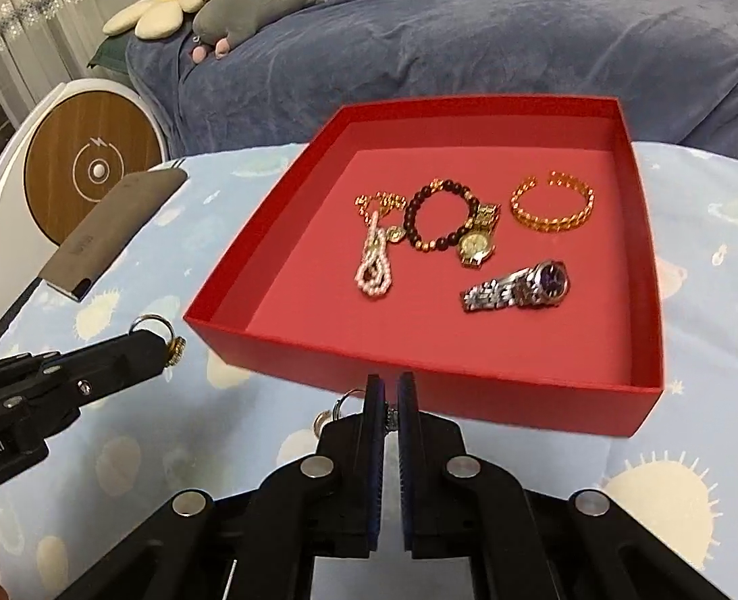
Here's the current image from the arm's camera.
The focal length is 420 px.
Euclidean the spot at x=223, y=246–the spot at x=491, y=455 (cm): 27.4
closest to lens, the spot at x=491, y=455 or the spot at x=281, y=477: spot at x=281, y=477
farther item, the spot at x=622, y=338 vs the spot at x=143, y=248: spot at x=143, y=248
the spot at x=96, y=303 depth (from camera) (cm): 36.0
